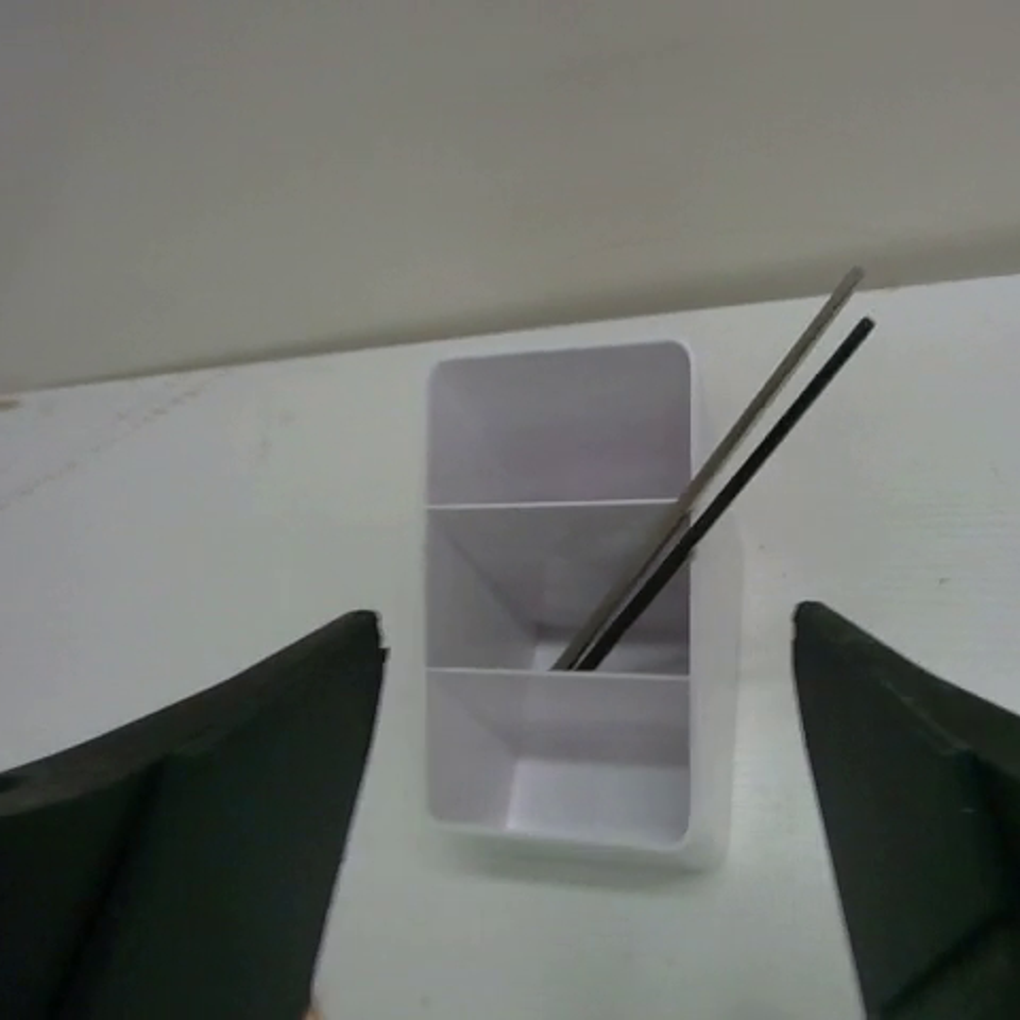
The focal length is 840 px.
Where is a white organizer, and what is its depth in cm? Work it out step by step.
Location: (562, 451)
Edge pixels: (582, 349), (582, 853)
Size in pixels = 853 − 349 = 504 px
Physical size ≈ 18.6 cm
Distance from the camera = focal length × physical size / size in pixels = 840 × 18.6 / 504 = 31.0 cm
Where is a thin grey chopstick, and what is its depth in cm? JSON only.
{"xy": [681, 511], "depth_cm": 26.3}
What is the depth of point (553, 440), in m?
0.317
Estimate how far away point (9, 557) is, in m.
0.501
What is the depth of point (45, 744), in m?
0.426
